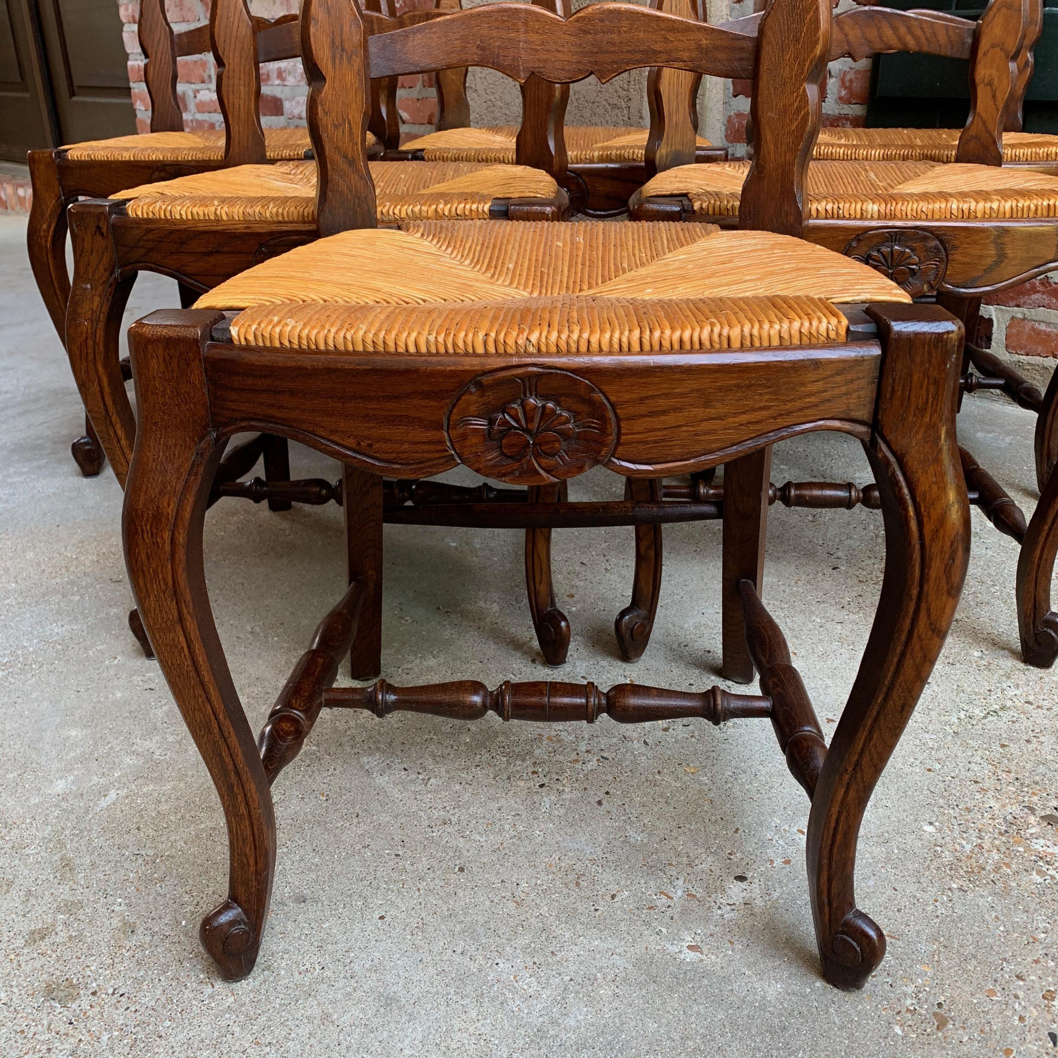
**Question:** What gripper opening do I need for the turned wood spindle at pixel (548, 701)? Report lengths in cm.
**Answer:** Approx. 2.8 cm

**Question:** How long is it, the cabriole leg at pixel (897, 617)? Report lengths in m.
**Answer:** Approx. 0.412 m

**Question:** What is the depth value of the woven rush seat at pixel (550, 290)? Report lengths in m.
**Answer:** Approx. 1.038 m

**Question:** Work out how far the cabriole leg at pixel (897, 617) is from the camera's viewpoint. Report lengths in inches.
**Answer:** Approx. 36.7 in

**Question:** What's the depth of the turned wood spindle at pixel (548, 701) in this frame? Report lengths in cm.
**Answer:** Approx. 112.2 cm

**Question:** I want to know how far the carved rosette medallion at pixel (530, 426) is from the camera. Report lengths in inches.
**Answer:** Approx. 35.0 in

